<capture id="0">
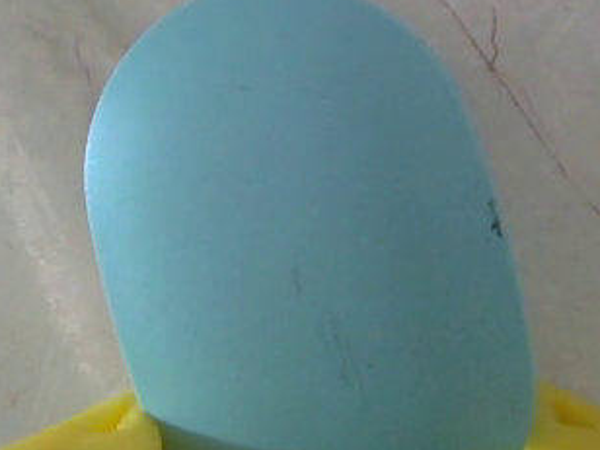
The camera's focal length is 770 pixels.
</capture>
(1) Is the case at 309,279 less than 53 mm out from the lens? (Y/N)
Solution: N
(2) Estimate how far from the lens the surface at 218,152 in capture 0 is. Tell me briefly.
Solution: Depth: 73 mm.
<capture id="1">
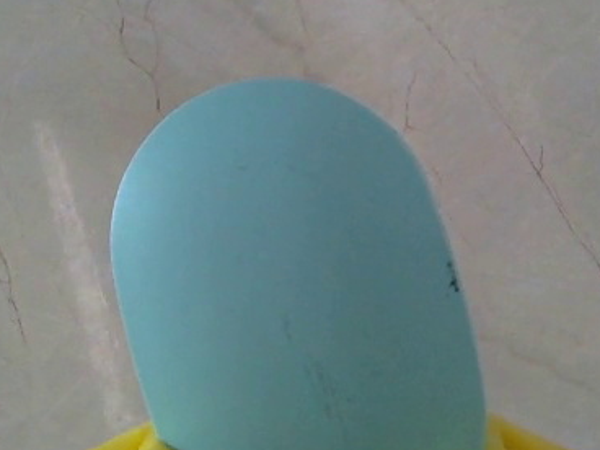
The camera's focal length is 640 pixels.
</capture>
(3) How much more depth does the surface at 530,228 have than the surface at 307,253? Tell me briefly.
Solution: 107 mm behind.
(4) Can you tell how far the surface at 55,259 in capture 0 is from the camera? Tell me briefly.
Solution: It's 115 mm away.
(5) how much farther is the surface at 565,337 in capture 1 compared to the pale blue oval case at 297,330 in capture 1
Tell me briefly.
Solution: That's about 102 mm.
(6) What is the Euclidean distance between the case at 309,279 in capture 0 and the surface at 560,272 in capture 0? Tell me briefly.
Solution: 46 mm
